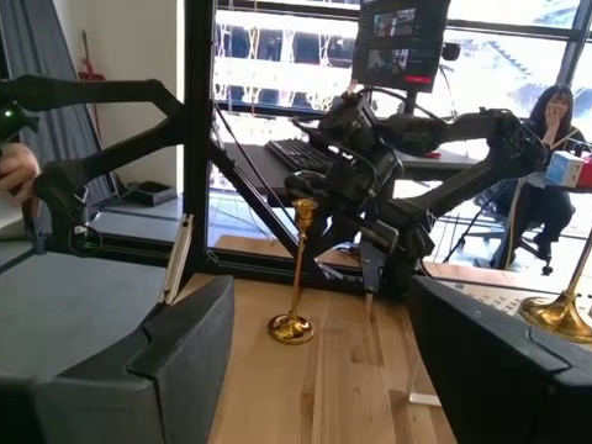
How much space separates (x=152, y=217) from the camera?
3.227m

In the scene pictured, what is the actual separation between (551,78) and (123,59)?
11.961ft

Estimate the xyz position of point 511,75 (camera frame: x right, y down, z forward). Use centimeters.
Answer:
(184.1, -125.2, 341.5)

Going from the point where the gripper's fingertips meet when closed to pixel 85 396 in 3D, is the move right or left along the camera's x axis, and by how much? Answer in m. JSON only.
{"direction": "left", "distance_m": 0.031}

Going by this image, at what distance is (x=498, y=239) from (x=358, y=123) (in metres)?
2.701

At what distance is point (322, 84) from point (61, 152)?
82.15 inches

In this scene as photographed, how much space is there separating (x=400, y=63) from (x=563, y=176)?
1403 mm

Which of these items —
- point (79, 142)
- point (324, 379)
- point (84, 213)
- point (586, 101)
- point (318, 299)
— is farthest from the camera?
point (586, 101)

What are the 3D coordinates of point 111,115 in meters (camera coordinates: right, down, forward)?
(-1.628, -0.942, 3.482)

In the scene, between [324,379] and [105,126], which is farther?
[105,126]

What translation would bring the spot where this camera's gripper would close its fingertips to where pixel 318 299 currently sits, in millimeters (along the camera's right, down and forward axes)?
(29, 111, 562)

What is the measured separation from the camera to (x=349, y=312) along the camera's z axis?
640 millimetres

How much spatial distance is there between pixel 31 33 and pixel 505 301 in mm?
3094

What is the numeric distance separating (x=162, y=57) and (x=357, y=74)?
7.840 ft

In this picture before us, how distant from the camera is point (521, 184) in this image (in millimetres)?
2423

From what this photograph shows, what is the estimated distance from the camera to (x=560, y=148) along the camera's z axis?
2.380 metres

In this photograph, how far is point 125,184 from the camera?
3611 millimetres

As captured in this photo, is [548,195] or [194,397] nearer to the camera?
[194,397]

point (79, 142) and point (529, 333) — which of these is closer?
point (529, 333)

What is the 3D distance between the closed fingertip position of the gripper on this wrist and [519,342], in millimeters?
51

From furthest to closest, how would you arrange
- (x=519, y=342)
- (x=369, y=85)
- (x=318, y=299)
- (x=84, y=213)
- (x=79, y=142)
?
(x=79, y=142)
(x=369, y=85)
(x=84, y=213)
(x=318, y=299)
(x=519, y=342)

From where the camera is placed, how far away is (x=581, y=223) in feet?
9.870

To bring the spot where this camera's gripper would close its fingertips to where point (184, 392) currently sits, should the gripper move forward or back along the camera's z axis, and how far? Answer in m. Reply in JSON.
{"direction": "back", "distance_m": 0.042}

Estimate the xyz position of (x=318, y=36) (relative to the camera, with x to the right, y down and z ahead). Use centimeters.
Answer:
(18.6, -152.3, 326.7)

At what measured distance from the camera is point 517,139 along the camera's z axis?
25.77 inches

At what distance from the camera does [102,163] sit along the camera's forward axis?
70.4 centimetres

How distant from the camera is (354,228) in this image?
0.568 metres
